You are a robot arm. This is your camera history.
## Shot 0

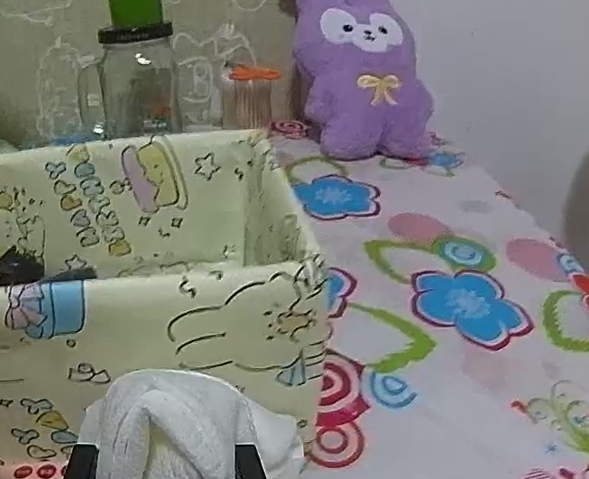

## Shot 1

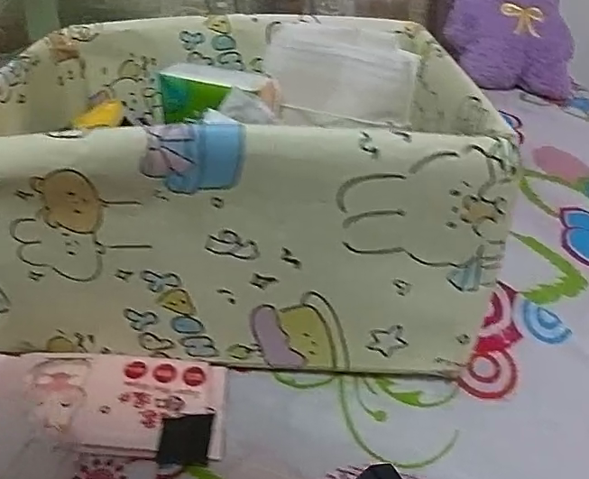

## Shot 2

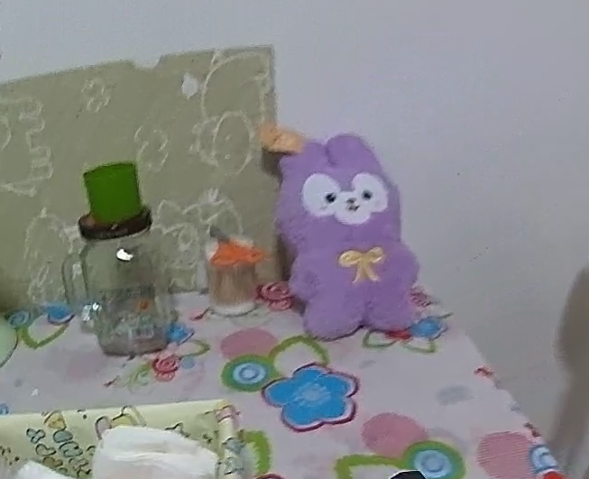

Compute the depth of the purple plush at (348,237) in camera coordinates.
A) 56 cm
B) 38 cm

A) 56 cm

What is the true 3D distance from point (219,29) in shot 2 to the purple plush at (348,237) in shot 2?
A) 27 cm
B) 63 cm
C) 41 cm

A) 27 cm

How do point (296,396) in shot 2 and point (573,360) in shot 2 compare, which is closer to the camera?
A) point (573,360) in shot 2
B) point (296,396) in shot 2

B) point (296,396) in shot 2

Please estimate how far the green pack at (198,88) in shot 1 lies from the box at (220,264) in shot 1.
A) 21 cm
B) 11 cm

B) 11 cm

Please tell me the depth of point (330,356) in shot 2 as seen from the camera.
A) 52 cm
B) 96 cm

A) 52 cm

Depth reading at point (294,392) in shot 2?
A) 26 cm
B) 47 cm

B) 47 cm

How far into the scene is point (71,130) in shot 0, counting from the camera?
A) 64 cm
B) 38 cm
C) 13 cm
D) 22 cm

A) 64 cm

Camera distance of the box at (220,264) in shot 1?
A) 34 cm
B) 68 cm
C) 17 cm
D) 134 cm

C) 17 cm

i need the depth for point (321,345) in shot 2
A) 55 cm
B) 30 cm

A) 55 cm

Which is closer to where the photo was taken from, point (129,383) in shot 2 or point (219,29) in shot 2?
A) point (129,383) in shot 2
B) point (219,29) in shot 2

A) point (129,383) in shot 2

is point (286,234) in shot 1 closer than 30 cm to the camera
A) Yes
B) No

A) Yes

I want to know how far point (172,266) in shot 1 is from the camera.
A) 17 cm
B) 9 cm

A) 17 cm

